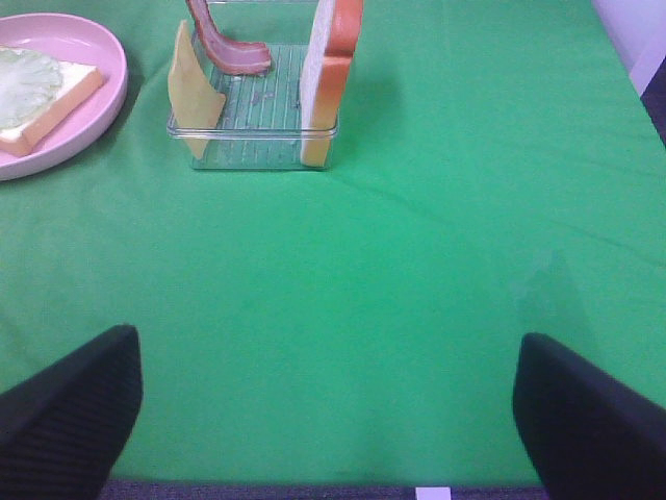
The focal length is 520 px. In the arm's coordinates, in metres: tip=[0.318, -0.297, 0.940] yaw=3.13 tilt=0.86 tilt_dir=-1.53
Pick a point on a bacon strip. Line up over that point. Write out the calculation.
Bacon strip: pixel (236, 57)
Where the gripper would land: (347, 456)
Gap right in the picture ~ -0.099 m
Gap up in the picture ~ 0.360 m
Picture right, in the arm's axes = (cos(yaw), sin(yaw)) = (cos(3.13), sin(3.13)) = (-1.000, 0.012)
Picture up, in the arm's axes = (-sin(yaw), cos(yaw)) = (-0.012, -1.000)
Move = gap right * picture right + gap up * picture up = -0.099 * (-1.000, 0.012) + 0.360 * (-0.012, -1.000) = (0.095, -0.361) m
New position = tip + move = (0.318, -0.297) + (0.095, -0.361) = (0.413, -0.658) m
Length of the move = sqrt(0.095**2 + (-0.361)**2) = 0.373 m
Lined up before the move (within 0.02 m)? 0.373 >= 0.02, so no
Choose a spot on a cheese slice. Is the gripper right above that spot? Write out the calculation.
Cheese slice: pixel (198, 104)
Where the gripper would land: (347, 456)
Gap right in the picture ~ -0.117 m
Gap up in the picture ~ 0.271 m
Picture right, in the arm's axes = (cos(yaw), sin(yaw)) = (cos(3.13), sin(3.13)) = (-1.000, 0.012)
Picture up, in the arm's axes = (-sin(yaw), cos(yaw)) = (-0.012, -1.000)
Move = gap right * picture right + gap up * picture up = -0.117 * (-1.000, 0.012) + 0.271 * (-0.012, -1.000) = (0.114, -0.272) m
New position = tip + move = (0.318, -0.297) + (0.114, -0.272) = (0.432, -0.569) m
Length of the move = sqrt(0.114**2 + (-0.272)**2) = 0.295 m
Lined up (within 0.02 m)? 0.295 >= 0.02, so no
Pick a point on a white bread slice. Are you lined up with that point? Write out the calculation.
White bread slice: pixel (336, 26)
Where the gripper would land: (347, 456)
Gap right in the picture ~ 0.000 m
Gap up in the picture ~ 0.251 m
Picture right, in the arm's axes = (cos(yaw), sin(yaw)) = (cos(3.13), sin(3.13)) = (-1.000, 0.012)
Picture up, in the arm's axes = (-sin(yaw), cos(yaw)) = (-0.012, -1.000)
Move = gap right * picture right + gap up * picture up = 0.000 * (-1.000, 0.012) + 0.251 * (-0.012, -1.000) = (-0.003, -0.251) m
New position = tip + move = (0.318, -0.297) + (-0.003, -0.251) = (0.315, -0.548) m
Length of the move = sqrt((-0.003)**2 + (-0.251)**2) = 0.251 m
Lined up (within 0.02 m)? 0.251 >= 0.02, so no
